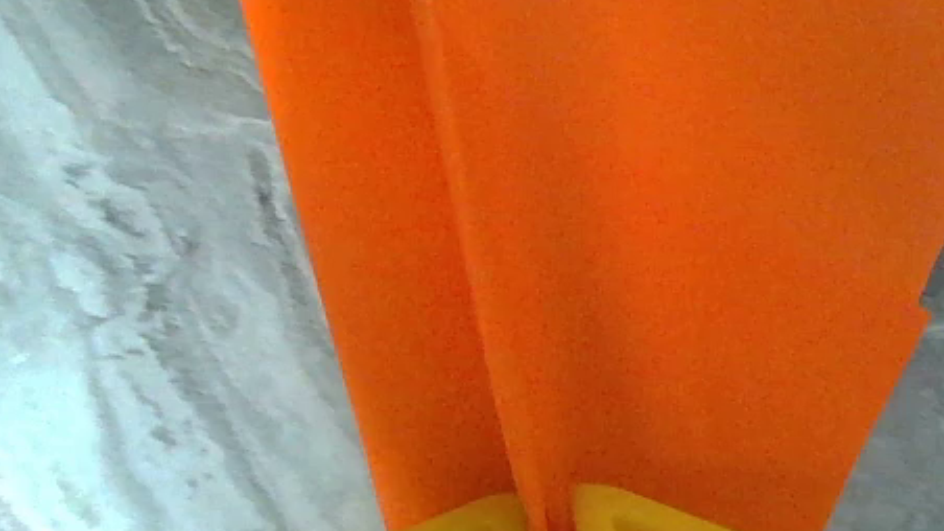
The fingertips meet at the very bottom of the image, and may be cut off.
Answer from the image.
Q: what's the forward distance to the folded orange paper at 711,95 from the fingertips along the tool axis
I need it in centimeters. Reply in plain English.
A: The axial distance from the jaws to the folded orange paper at 711,95 is 3.0 centimetres.
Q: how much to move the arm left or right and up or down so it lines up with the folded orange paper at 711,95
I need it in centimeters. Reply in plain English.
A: To aim the arm at the folded orange paper at 711,95, jog it 2.0 centimetres to the right and 4.2 centimetres up.
